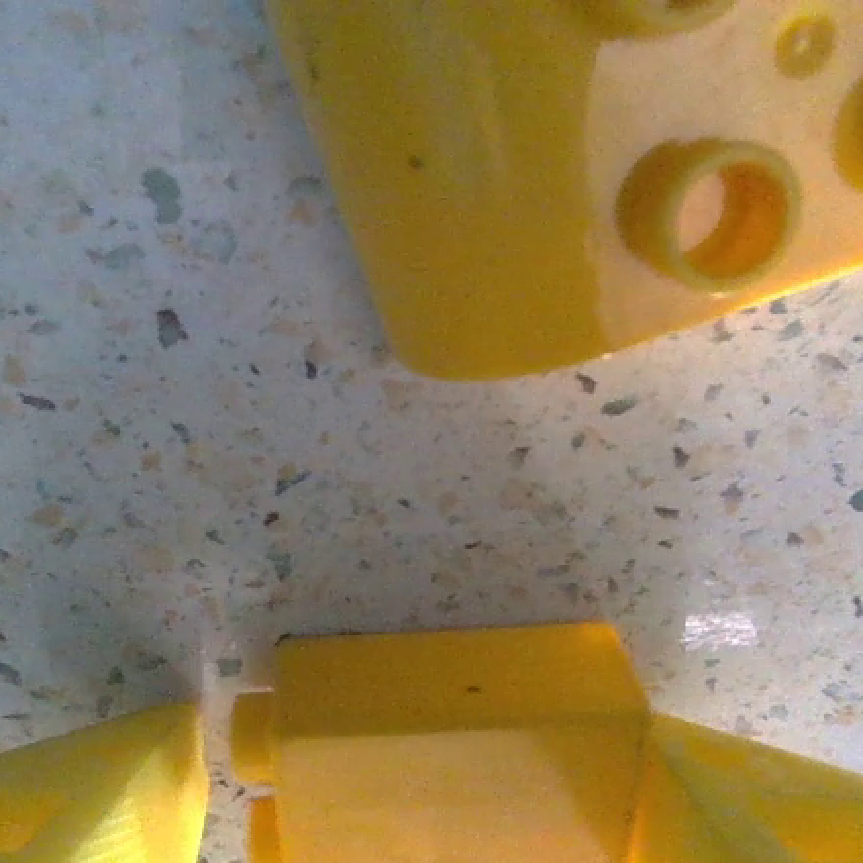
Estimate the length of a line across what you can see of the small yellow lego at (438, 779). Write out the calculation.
Physical size ≈ 3.9 cm
Edges: (271, 789), (643, 768)
Size in pixels = √((643 − 271)² + (789 − 768)²) = 373 px
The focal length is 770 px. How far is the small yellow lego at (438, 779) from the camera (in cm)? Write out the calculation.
Distance = focal length × physical size ÷ size in pixels = 770 × 3.9 ÷ 373 = 8.1 cm
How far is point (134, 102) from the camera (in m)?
0.06
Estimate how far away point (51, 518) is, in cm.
7.9
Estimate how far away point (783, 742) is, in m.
0.10
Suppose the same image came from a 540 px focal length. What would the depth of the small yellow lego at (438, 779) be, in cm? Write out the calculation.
Distance = focal length × physical size ÷ size in pixels = 540 × 3.9 ÷ 373 = 5.6 cm
